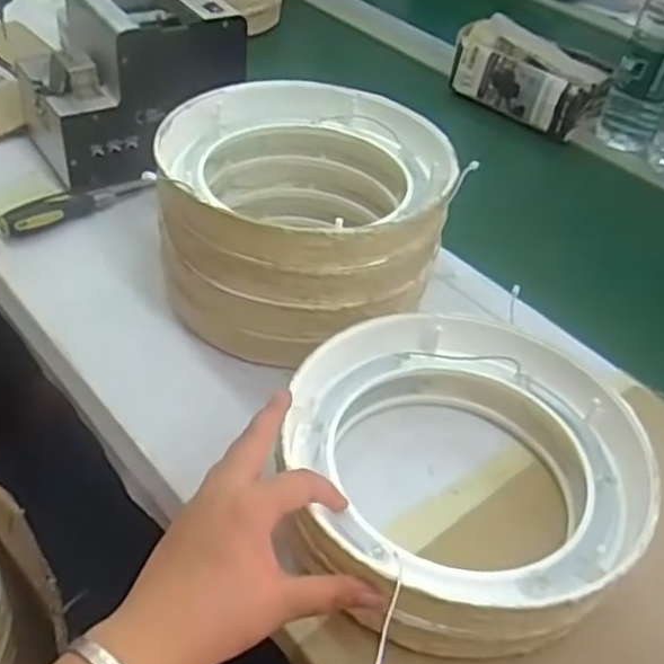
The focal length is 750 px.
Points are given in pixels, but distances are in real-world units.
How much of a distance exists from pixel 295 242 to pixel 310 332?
0.077 metres

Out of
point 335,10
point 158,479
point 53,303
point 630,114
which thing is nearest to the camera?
point 158,479

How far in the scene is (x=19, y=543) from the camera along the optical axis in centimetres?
53.7

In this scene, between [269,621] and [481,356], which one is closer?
[269,621]

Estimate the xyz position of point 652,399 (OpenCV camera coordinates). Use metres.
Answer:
(0.238, 0.050, 0.557)

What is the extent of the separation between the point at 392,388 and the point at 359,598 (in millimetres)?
183

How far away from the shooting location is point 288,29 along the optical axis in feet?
3.278

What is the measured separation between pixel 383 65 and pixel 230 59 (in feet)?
1.159

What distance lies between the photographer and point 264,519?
36.0 centimetres

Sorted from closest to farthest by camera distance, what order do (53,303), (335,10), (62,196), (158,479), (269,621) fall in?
1. (269,621)
2. (158,479)
3. (53,303)
4. (62,196)
5. (335,10)

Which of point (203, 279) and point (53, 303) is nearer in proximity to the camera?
point (203, 279)

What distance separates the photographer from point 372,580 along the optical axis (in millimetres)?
379

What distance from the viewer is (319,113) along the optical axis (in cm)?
60.4

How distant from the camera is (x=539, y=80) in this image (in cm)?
82.1

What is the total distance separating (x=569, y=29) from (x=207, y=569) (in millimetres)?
1069

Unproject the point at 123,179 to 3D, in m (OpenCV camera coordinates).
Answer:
(-0.189, -0.138, 0.673)

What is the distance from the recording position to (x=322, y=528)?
14.85 inches

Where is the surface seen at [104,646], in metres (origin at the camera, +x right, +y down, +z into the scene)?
(-0.101, 0.139, 0.329)

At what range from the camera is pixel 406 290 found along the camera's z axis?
53.5cm

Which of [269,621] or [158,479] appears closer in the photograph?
[269,621]

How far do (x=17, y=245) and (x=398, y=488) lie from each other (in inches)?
14.93

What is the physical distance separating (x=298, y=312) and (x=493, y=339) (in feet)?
0.438

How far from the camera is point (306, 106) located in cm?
60.0
